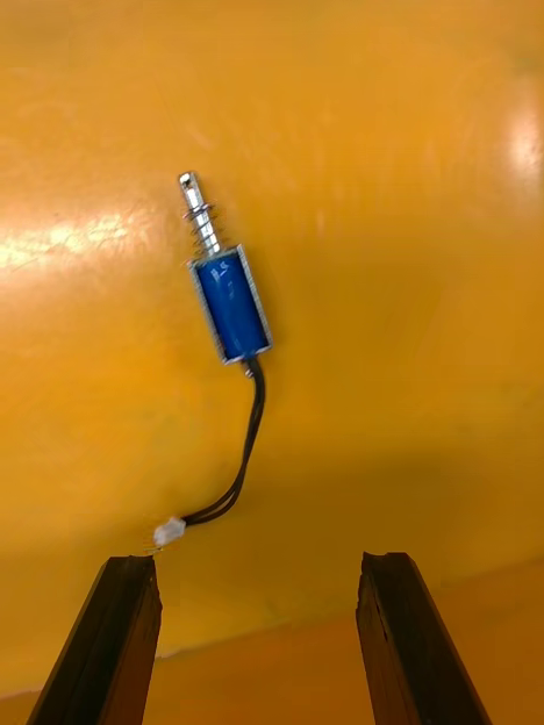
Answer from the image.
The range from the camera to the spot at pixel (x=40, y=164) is 12 centimetres.
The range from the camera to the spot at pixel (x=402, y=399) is 15 centimetres.
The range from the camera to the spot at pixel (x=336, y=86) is 13 centimetres.
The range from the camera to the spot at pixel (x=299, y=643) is 16 centimetres.
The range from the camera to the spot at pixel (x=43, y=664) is 15 centimetres.
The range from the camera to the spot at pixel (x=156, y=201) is 13 centimetres.
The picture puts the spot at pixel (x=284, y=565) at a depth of 16 centimetres.
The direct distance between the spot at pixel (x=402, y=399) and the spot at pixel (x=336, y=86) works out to 10 centimetres.
